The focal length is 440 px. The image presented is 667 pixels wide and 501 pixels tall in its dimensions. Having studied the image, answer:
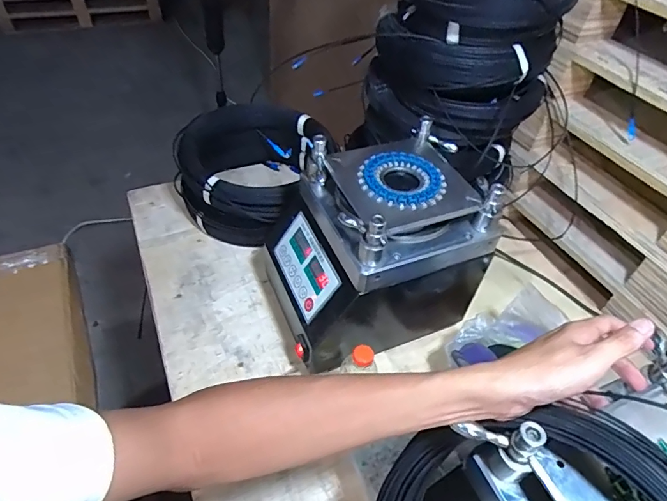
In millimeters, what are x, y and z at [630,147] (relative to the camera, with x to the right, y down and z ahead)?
(561, -194, 837)

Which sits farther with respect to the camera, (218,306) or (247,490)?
(218,306)

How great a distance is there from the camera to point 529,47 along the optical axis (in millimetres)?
768

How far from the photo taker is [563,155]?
3.263ft

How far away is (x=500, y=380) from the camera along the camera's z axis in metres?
0.347

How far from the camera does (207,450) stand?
1.119 ft

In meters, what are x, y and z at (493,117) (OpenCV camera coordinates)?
(0.290, -0.240, 0.804)

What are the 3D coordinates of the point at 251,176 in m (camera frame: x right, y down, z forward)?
(-0.198, -0.178, 1.062)

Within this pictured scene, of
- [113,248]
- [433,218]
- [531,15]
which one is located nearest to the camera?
[433,218]

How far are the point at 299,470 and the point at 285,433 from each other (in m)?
0.290

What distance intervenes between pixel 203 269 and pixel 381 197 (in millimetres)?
408

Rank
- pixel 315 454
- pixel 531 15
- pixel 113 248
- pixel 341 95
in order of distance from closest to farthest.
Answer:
pixel 315 454, pixel 531 15, pixel 341 95, pixel 113 248

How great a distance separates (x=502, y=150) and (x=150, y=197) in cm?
74.8

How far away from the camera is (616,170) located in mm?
944

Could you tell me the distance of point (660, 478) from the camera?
0.313 meters

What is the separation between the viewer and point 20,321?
0.900m

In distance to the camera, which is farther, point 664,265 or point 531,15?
point 664,265

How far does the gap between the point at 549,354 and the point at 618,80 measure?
0.706 meters

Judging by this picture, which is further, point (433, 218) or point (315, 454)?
point (433, 218)

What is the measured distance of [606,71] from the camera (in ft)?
2.735

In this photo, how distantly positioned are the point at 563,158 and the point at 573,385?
31.35 inches

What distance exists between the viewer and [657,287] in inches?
32.35

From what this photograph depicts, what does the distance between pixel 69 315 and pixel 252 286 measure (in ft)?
1.446
